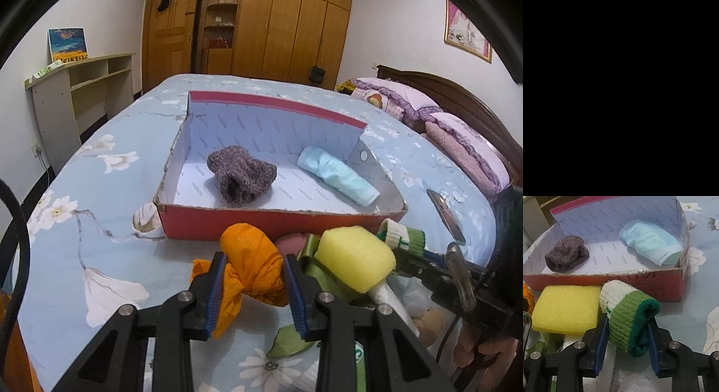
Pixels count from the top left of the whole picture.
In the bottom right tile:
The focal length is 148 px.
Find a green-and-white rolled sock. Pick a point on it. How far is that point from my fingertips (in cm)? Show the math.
Where the fingertips would meet: pixel (629, 320), depth: about 12.9 cm
Green-and-white rolled sock: pixel (629, 317), depth: about 9.6 cm
Forward = object depth - fingertip depth = 9.6 - 12.9 = -3.3 cm
Right of the fingertips: about 0.0 cm
Down from the fingertips: about -1.1 cm
Straight-line distance = sqrt(forward^2 + right^2 + down^2) = sqrt((-3.3)^2 + 0.0^2 + (-1.1)^2) = 3.5 cm
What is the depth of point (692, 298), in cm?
15.2
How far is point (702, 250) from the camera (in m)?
0.20
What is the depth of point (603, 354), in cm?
7.8
